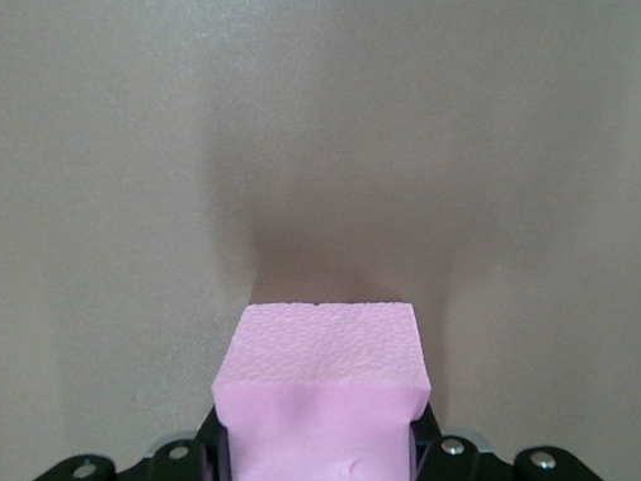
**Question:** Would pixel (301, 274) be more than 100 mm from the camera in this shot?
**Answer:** Yep.

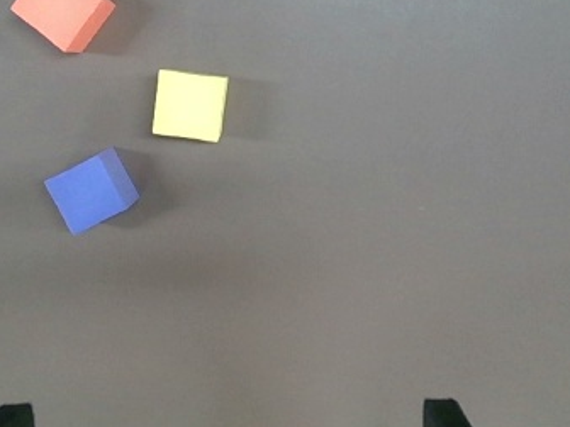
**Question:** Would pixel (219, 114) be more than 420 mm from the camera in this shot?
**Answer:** Yep.

